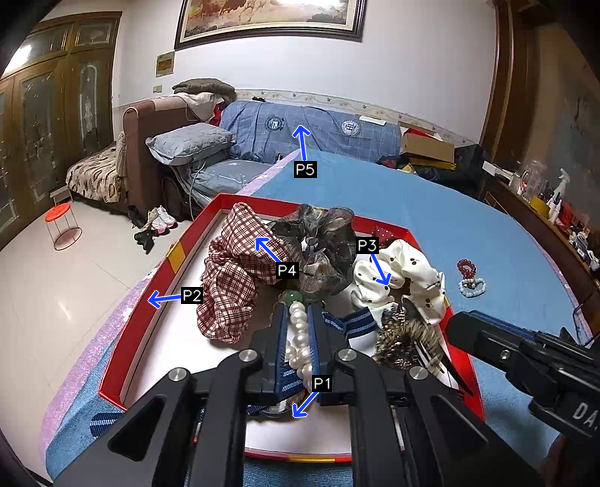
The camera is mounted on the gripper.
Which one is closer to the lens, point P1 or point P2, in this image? Point P1.
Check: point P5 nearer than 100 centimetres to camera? No.
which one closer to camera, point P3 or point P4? Point P4.
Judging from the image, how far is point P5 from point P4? 166 centimetres.
